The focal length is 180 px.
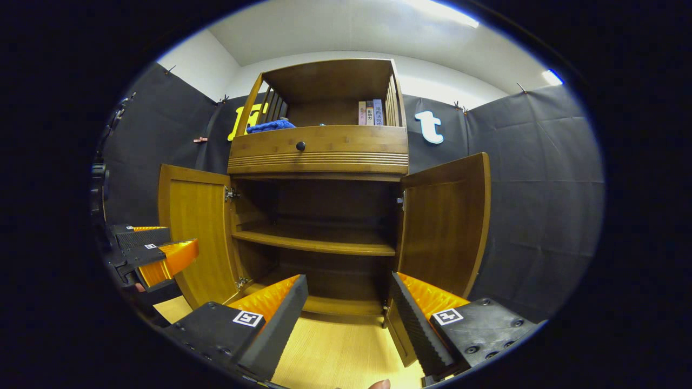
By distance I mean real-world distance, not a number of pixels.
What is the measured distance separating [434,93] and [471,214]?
135.4 centimetres

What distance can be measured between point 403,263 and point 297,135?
1.597 ft

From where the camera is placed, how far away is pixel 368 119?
0.649m

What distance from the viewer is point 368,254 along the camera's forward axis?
1.503ft

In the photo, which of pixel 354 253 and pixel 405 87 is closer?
pixel 354 253

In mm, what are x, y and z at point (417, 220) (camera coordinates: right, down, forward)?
(148, 52, 342)

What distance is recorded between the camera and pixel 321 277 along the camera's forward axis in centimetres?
77.8

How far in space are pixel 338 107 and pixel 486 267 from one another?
1.358 meters

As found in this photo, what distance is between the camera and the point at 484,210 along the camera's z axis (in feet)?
0.483

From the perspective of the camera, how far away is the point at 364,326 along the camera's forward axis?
500 mm

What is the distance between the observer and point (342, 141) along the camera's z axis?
0.433 meters

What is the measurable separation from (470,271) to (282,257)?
91.5 cm

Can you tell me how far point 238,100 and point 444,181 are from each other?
138.6cm

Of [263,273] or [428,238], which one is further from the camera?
[263,273]

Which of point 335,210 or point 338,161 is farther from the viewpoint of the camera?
point 335,210

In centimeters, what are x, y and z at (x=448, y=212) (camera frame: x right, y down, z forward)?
(15.0, 2.3, 22.4)

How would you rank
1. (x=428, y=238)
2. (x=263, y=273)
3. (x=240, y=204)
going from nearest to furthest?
(x=428, y=238) < (x=240, y=204) < (x=263, y=273)

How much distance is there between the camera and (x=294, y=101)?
0.785m

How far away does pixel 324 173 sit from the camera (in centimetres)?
44.7

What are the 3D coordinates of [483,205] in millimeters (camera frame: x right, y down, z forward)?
(152, 8, 149)

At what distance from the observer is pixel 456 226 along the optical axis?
0.659 ft

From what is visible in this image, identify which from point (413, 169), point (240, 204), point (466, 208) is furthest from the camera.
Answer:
point (413, 169)

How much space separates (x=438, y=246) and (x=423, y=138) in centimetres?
93.7
